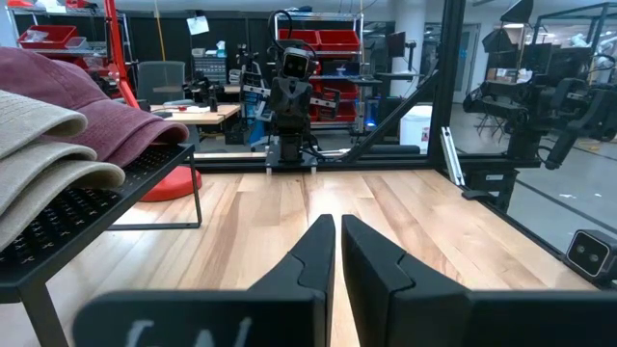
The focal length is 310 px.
- the maroon hat at pixel column 119, row 117 lateral side relative to the gripper: Left
- the maroon hat at pixel column 119, row 117 offset from the jaw tips along pointing direction: 0.254 m
